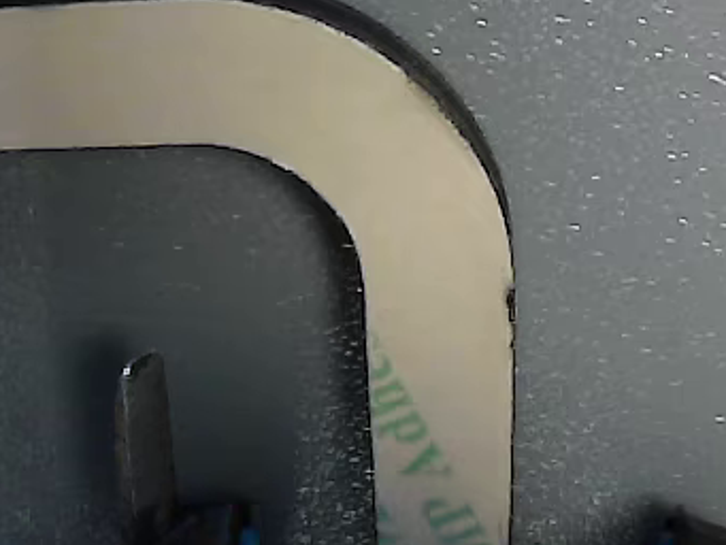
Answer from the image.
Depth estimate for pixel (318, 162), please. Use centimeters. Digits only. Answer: 10.5
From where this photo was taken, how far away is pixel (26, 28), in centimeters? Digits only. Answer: 10.2
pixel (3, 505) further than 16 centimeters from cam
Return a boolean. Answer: false
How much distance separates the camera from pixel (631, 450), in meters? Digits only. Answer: 0.120
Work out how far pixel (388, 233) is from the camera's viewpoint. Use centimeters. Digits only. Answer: 10.8
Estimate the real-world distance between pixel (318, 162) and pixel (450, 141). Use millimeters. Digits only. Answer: 10
